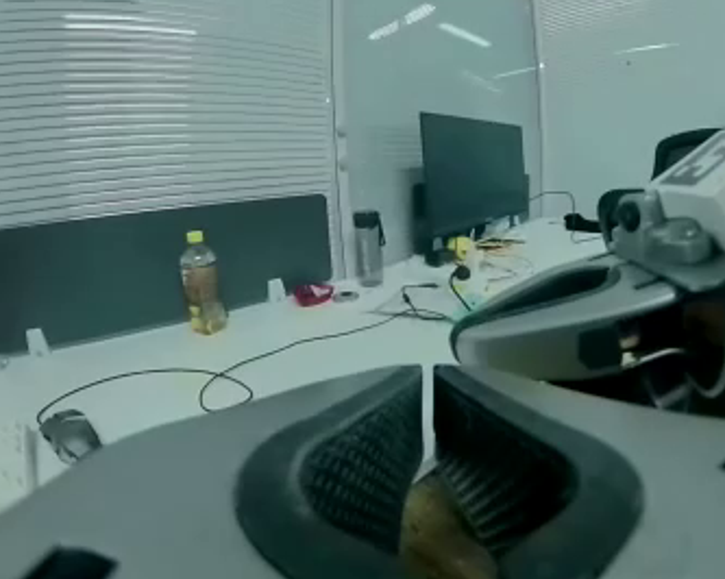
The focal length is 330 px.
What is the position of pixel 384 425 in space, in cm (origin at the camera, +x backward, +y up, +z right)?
(-9.3, -3.8, 0.5)

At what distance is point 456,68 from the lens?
1.03 metres

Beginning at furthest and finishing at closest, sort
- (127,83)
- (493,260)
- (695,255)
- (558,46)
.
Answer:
(558,46), (493,260), (127,83), (695,255)

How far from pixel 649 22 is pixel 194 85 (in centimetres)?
187.2

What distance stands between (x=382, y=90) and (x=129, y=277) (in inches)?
33.06

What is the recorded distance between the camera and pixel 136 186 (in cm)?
63.1

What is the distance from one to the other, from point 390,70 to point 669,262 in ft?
3.37

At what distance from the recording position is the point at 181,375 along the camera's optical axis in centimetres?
55.2

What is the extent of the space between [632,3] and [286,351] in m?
2.00

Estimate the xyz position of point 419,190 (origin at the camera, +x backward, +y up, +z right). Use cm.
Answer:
(-102.5, 32.0, 18.2)

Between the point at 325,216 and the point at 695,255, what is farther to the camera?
the point at 325,216

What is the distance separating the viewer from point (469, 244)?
1015 mm

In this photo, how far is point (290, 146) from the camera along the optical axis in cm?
79.0

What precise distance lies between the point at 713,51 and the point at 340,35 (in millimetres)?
1598

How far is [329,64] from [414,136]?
37.5cm

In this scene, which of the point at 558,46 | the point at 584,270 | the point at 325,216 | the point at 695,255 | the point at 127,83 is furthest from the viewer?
the point at 558,46

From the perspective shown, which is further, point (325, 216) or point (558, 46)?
point (558, 46)

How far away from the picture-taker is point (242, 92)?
0.68m

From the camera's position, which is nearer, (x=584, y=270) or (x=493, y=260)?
(x=584, y=270)

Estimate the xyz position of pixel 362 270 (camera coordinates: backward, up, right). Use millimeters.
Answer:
(-891, 48, -1)

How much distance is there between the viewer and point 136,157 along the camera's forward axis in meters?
0.61

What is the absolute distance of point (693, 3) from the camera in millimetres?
611

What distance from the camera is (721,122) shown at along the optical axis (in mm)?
764
